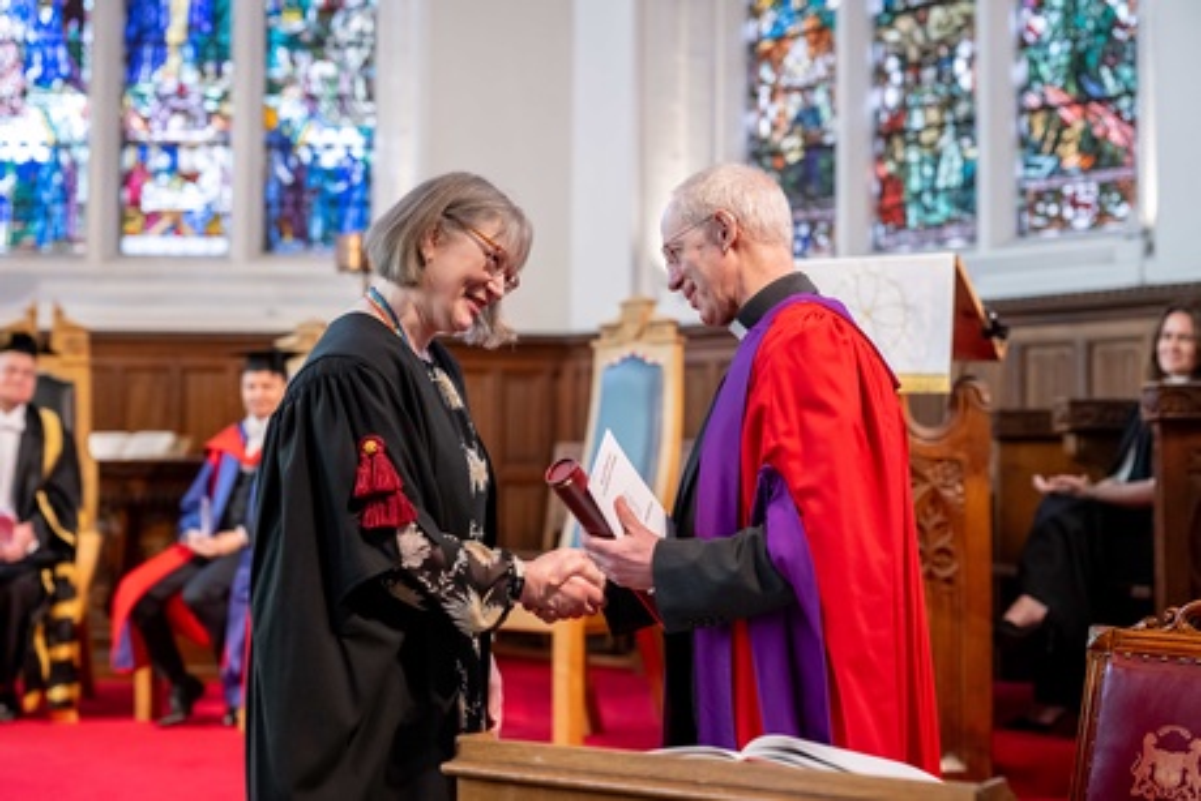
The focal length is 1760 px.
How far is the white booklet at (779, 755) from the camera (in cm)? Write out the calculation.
Edge pixels: (655, 749), (941, 780)
Real span ≈ 27.1 cm
Span in the image = √((941 − 655)² + (780 − 749)²) = 288 px
Depth = focal length × real span / span in the image = 1760 × 27.1 / 288 = 165.6 cm
